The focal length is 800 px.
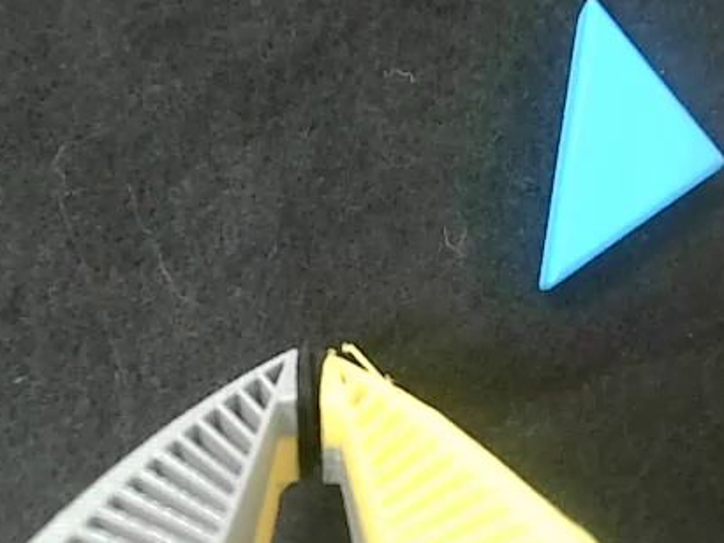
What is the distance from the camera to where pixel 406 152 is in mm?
137

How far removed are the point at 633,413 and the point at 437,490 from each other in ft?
0.162

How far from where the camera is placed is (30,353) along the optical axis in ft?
0.457

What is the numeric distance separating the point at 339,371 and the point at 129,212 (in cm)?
4.8

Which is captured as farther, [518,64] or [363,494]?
[518,64]

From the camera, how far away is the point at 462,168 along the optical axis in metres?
0.136

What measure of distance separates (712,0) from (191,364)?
0.353ft

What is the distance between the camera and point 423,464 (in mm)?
102

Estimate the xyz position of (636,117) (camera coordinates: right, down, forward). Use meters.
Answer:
(0.043, -0.024, 0.126)

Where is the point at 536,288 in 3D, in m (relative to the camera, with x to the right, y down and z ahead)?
(0.029, 0.003, 0.134)

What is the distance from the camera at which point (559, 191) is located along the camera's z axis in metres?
0.127

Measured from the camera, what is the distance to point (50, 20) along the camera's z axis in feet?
0.468

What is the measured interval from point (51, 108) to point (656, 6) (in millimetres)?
107

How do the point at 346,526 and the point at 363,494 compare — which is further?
the point at 346,526

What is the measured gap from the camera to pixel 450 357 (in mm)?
135

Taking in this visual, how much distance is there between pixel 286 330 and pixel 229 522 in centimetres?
4.9

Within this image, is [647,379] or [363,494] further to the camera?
[647,379]

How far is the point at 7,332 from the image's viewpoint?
0.459 feet

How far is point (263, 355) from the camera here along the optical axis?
0.137 m

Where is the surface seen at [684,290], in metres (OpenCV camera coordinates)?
(0.053, 0.003, 0.133)

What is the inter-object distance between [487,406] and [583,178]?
0.040 metres
